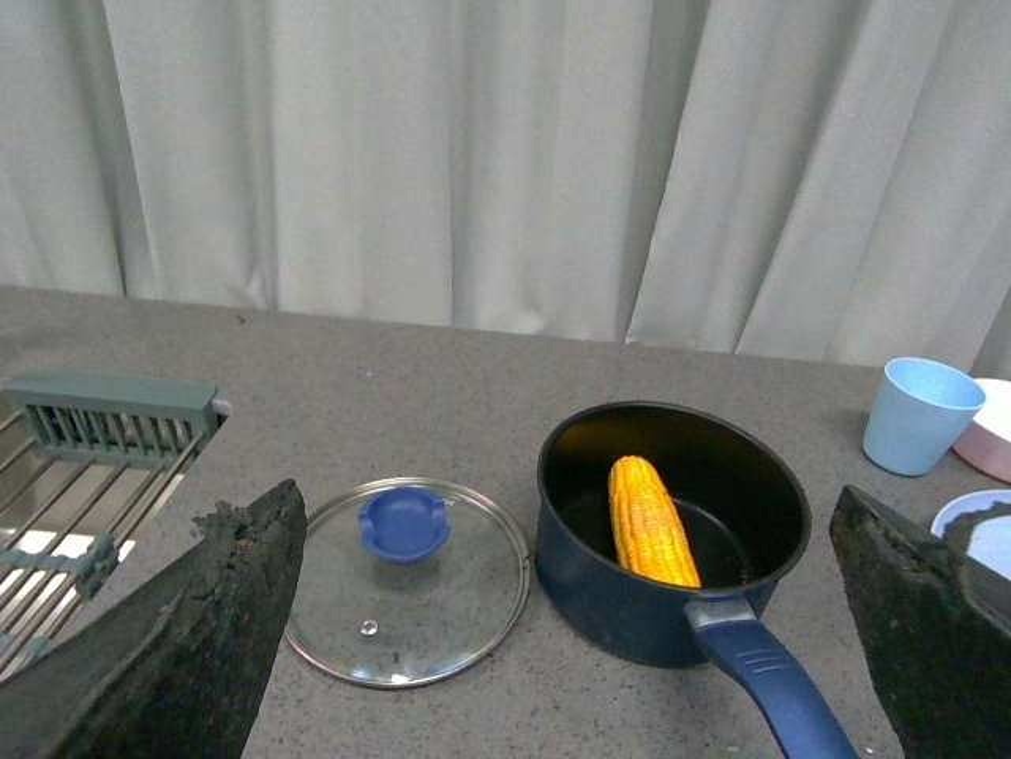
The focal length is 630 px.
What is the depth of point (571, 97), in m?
0.569
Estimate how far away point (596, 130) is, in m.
0.581
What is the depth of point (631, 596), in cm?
34.5
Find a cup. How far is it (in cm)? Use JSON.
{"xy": [928, 402], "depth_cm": 50.7}
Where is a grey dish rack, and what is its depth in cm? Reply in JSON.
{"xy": [97, 446], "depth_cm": 62.6}
